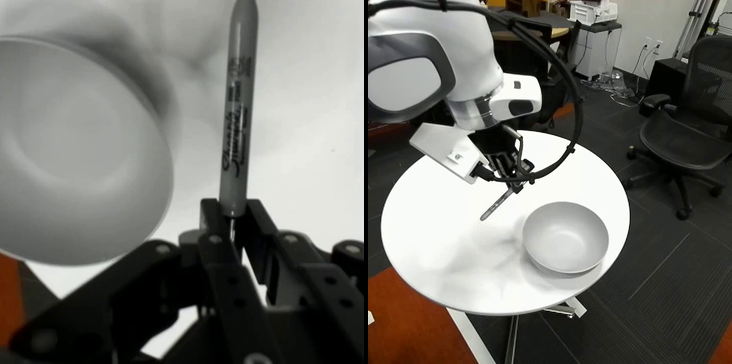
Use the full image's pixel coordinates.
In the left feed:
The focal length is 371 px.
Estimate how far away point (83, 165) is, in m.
0.307
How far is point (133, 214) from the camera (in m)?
0.284
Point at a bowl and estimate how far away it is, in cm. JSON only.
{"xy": [53, 151], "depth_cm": 30.3}
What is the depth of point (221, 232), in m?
0.135
